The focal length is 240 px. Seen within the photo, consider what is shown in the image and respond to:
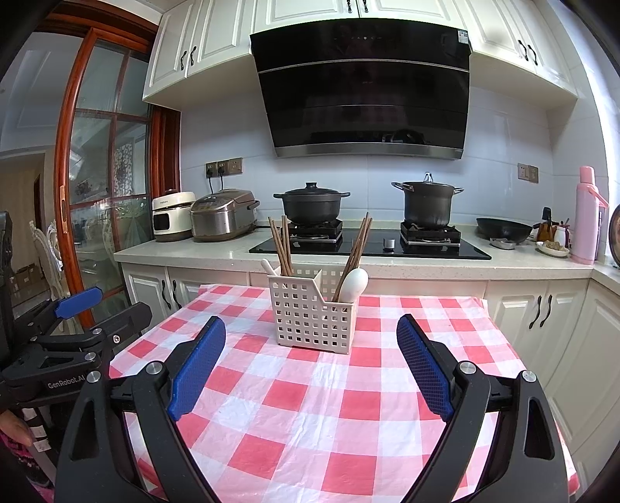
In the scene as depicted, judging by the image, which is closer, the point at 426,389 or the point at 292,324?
the point at 426,389

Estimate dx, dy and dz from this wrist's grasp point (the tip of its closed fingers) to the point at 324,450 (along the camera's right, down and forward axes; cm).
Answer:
(1.5, 19.8, 8.9)

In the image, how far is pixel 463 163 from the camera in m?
0.977

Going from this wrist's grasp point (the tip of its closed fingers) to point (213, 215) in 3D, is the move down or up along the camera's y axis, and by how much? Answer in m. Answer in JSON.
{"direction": "up", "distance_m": 0.206}

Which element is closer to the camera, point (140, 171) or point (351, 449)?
point (351, 449)

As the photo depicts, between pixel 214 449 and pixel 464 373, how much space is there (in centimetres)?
30.2

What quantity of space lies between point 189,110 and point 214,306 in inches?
53.67

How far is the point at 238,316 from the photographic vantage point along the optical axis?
1.812 ft

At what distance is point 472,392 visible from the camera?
59 mm

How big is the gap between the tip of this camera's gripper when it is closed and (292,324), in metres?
0.303

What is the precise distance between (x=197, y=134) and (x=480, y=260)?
5.260ft

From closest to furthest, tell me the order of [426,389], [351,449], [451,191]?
[426,389]
[351,449]
[451,191]

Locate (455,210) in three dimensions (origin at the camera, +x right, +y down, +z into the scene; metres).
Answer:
(0.737, -0.233, 1.055)

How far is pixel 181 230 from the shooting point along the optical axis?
3.451ft

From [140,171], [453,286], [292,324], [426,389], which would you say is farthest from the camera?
[140,171]

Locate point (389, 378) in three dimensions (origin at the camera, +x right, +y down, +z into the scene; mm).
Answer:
(126, 197, 335)

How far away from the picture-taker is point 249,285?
29.23 inches

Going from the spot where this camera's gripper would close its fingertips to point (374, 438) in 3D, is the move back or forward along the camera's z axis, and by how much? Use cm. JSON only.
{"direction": "forward", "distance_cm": 9.8}

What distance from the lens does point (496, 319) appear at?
0.592 m

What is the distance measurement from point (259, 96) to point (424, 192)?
102.3 centimetres

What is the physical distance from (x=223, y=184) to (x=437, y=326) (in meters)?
1.286

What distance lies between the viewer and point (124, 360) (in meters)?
0.345

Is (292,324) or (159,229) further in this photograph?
(159,229)

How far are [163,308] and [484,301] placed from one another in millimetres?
1209

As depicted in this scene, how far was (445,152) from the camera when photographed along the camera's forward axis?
35.67 inches

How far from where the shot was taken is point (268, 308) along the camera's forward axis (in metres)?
0.595

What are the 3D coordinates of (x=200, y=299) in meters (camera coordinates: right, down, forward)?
(-0.328, 0.129, 0.649)
